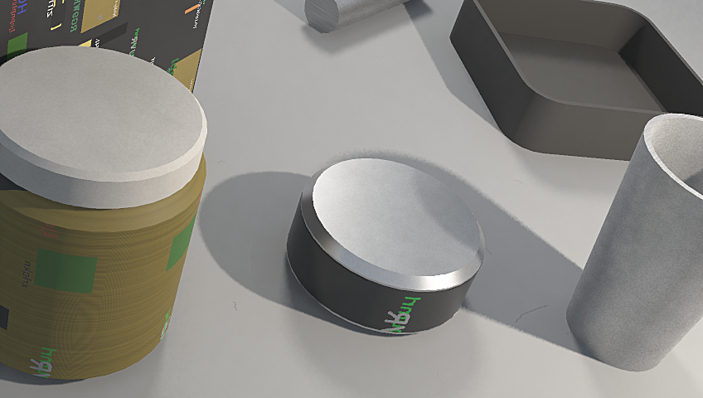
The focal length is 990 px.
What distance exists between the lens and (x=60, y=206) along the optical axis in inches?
12.15

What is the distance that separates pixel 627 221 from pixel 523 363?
3.04 inches

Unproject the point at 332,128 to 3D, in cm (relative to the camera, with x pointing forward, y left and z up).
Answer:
(53.4, 1.1, 3.8)

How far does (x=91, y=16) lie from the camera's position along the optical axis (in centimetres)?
37.4

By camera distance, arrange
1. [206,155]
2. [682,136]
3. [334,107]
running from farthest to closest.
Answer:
[334,107], [206,155], [682,136]

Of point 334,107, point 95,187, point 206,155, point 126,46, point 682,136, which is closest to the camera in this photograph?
point 95,187

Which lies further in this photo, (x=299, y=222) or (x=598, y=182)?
(x=598, y=182)

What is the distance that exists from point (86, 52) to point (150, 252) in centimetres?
7.7

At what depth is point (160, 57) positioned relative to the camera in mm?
440

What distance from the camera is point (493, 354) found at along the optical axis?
0.43 m

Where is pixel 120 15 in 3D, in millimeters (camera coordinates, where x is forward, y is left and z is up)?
(392, 91, 73)

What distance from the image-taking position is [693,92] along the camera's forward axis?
2.081ft

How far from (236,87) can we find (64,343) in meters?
0.23

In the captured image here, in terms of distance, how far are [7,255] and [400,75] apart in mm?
326

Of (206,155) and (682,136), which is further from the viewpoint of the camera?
(206,155)

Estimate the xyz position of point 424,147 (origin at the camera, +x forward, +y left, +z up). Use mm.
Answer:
(546, -40, 29)

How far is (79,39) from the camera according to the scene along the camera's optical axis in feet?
1.23

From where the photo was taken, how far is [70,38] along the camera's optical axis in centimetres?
36.9

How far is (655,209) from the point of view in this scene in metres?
0.40

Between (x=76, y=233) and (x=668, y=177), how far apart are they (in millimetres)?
227

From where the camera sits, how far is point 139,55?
0.42 metres

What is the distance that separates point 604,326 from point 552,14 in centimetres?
30.0
